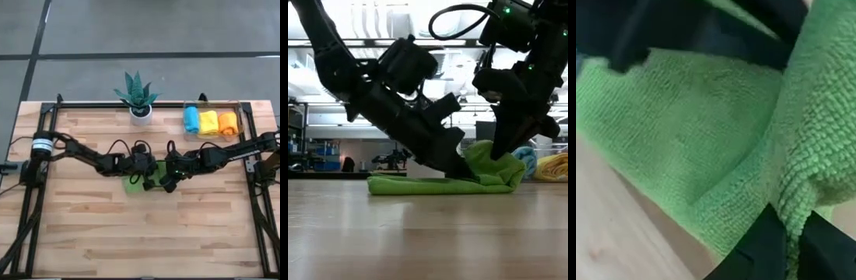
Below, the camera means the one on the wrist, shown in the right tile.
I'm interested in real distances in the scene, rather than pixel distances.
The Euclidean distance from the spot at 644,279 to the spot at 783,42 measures five inches.
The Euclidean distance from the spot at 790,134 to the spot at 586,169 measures five inches.
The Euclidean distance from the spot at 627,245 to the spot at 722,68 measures four inches.
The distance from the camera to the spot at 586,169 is seven inches.
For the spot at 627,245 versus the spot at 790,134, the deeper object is the spot at 627,245.
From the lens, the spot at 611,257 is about seven inches away.
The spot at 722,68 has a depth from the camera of six inches.
